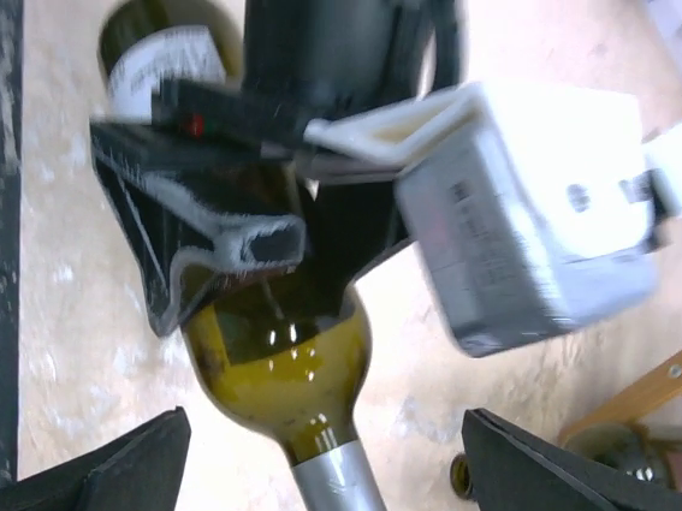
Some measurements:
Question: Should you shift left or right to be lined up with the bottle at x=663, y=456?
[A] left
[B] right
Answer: [B] right

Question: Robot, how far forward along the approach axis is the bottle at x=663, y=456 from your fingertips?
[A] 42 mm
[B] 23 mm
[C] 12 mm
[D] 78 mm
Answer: [D] 78 mm

